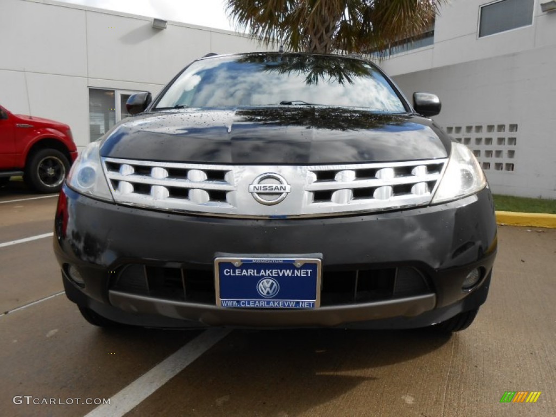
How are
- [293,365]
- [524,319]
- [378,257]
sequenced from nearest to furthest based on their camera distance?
[378,257]
[293,365]
[524,319]

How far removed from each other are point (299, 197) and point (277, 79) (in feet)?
4.38

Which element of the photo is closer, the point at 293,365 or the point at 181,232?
the point at 181,232

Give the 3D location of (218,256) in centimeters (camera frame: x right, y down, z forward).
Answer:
(-19, 15, 145)

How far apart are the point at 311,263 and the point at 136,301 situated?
2.04ft

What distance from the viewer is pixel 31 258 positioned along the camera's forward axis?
3566mm

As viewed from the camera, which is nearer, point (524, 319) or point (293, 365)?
point (293, 365)

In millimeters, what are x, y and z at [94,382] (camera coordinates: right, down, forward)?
(-729, 690, 1799)

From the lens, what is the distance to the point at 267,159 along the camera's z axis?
1.55 metres

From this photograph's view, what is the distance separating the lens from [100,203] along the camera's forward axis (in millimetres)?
1624

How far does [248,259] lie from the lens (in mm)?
1435

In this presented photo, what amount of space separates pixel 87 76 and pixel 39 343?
9.67 m

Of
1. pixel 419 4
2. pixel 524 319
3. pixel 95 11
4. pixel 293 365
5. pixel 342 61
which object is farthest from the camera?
pixel 95 11

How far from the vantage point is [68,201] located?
5.62 ft

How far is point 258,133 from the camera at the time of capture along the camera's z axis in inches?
66.2

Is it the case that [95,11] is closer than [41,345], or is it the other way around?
[41,345]

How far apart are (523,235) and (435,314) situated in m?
3.45

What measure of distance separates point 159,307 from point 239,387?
0.49 metres

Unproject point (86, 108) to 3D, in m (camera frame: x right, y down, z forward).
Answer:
(-4.45, -2.32, 10.55)

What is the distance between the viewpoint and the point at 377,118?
6.51 feet

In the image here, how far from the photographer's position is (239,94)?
2.51 meters

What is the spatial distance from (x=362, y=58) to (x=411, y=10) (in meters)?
4.50

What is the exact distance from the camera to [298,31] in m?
7.33
